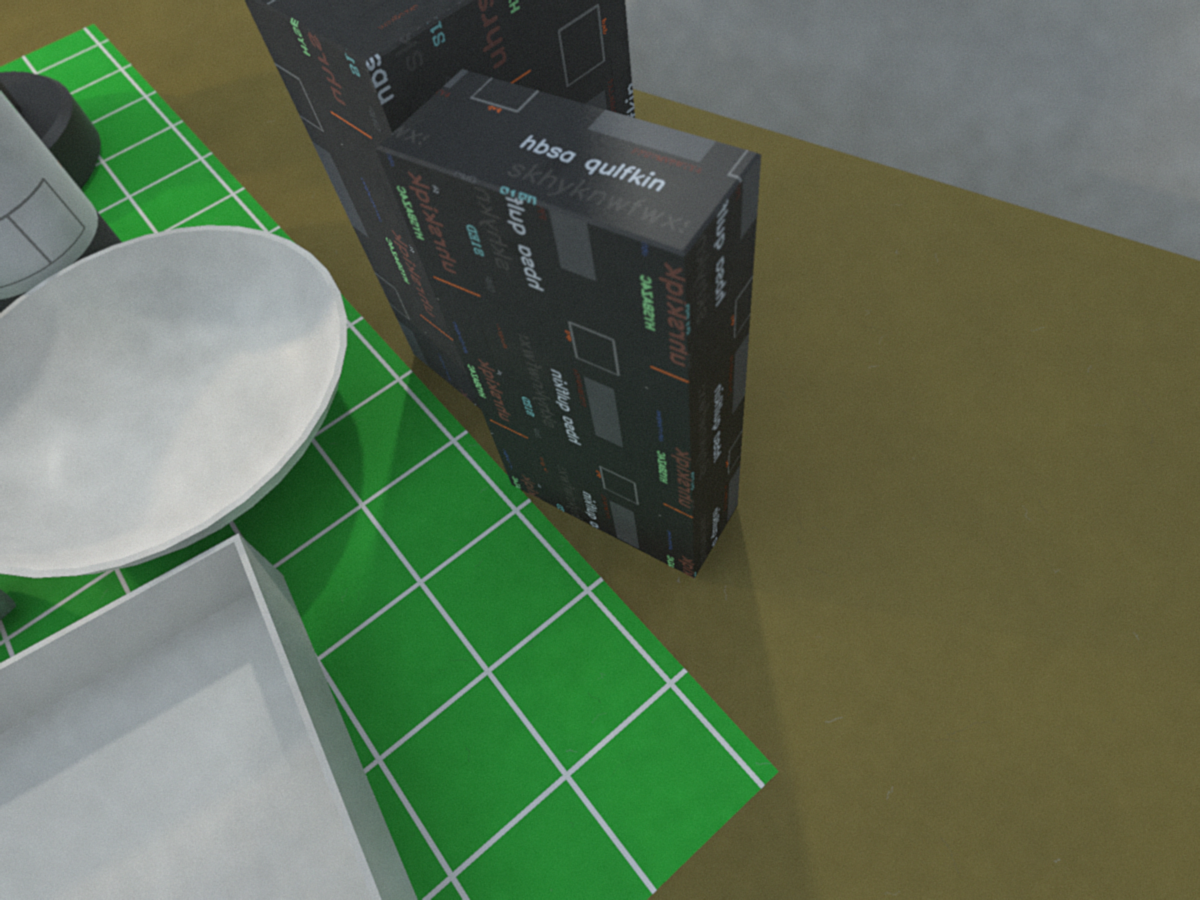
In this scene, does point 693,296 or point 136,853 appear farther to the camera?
point 136,853

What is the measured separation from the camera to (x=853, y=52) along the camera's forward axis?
0.527m

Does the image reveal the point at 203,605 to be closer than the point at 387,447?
Yes

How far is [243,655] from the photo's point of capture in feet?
1.003

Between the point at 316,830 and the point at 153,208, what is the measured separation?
0.374 meters

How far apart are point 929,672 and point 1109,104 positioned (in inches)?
14.87

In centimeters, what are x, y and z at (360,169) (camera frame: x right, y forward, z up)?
(-8.0, 26.7, 9.4)

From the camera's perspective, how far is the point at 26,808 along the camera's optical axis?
0.283m

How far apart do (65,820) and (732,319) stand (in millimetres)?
284

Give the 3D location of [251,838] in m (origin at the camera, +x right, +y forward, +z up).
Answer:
(-0.117, 0.269, -0.131)

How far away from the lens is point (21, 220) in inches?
14.15

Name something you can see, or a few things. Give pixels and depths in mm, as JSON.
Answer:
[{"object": "bowl", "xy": [159, 394], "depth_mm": 382}]

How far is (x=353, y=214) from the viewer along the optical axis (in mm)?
305

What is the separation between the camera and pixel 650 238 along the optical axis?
6.67 inches

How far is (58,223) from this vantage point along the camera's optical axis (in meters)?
0.375

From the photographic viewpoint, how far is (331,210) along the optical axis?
449 millimetres

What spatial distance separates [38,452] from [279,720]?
181 millimetres
